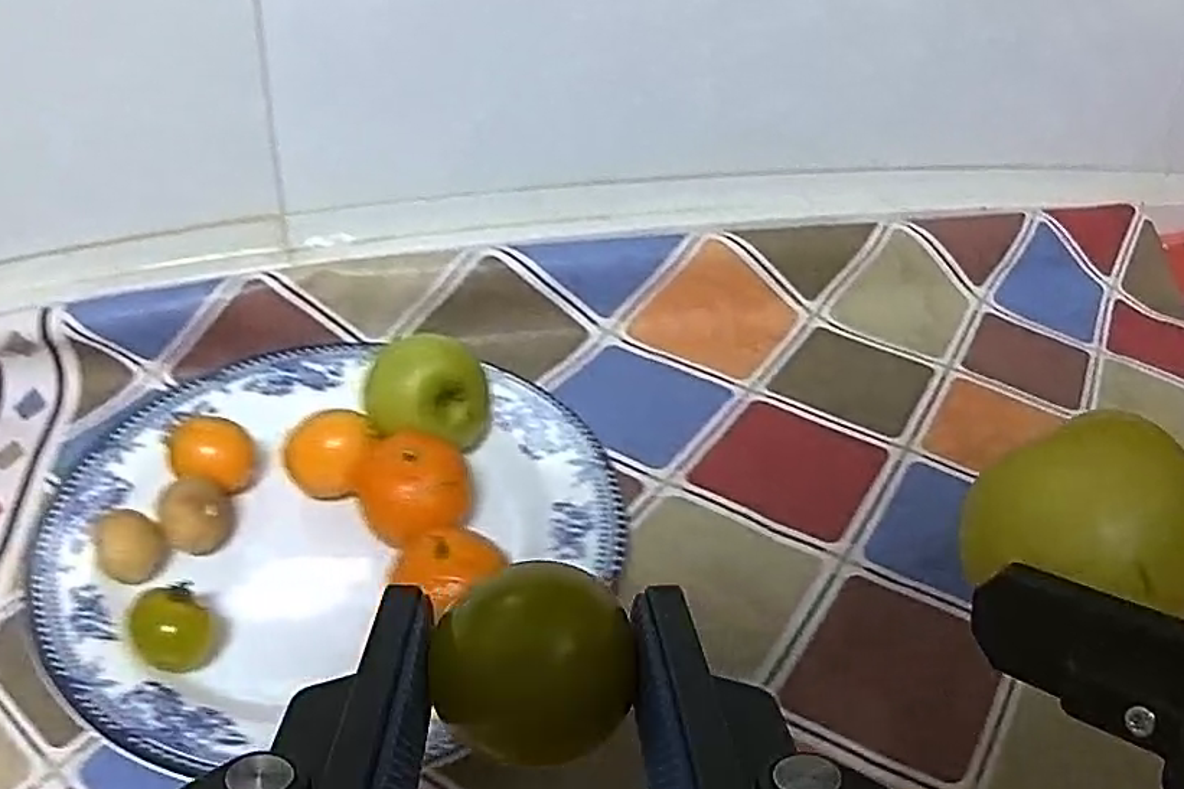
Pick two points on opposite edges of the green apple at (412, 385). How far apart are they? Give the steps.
Real span ≈ 4.9 cm
Endpoints: (365, 376), (490, 402)
Span in the image = √((490 - 365)² + (402 - 376)²) = 128 px
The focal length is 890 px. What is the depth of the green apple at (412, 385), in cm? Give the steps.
Depth = focal length · real span / span in the image = 890 · 4.9 / 128 = 34.1 cm
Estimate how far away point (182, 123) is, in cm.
36.6
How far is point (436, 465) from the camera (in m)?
0.30
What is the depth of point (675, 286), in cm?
42.5
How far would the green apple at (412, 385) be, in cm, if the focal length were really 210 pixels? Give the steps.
Depth = focal length · real span / span in the image = 210 · 4.9 / 128 = 8.0 cm
